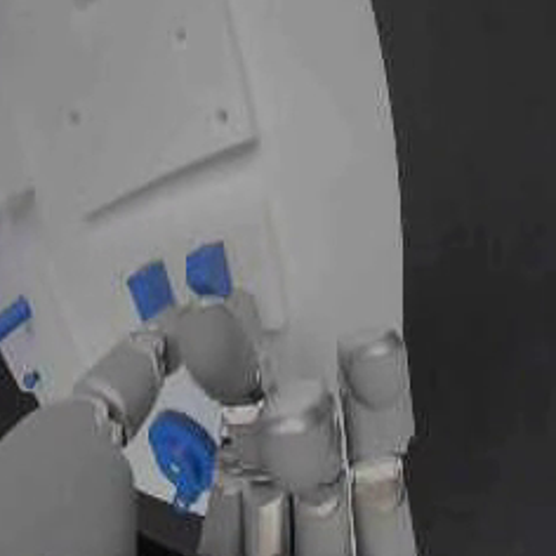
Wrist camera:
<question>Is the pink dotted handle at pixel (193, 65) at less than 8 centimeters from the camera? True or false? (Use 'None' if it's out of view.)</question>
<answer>None</answer>
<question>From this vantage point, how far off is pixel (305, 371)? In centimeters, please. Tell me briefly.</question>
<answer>Pixel (305, 371) lies at roughly 16 centimeters from the camera.</answer>
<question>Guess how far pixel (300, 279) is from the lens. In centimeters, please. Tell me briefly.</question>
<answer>The z-distance from the camera to pixel (300, 279) is 14 centimeters.</answer>
